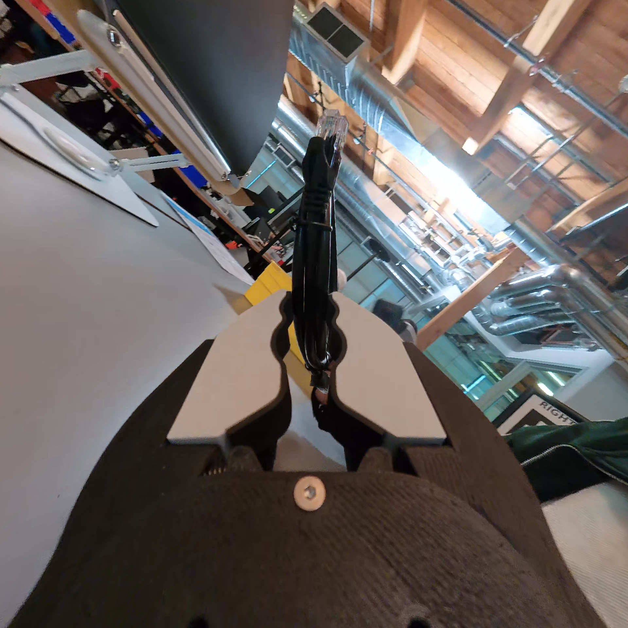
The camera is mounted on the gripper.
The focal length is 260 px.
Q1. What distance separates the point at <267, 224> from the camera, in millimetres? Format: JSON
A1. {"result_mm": 1387}

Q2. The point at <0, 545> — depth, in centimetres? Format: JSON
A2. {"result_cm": 7.9}

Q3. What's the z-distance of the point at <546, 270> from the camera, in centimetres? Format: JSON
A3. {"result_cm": 232.5}

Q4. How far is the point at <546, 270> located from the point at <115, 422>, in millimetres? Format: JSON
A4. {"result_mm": 3104}

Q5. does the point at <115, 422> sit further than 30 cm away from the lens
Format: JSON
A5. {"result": false}

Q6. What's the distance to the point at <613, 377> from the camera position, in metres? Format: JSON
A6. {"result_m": 2.482}

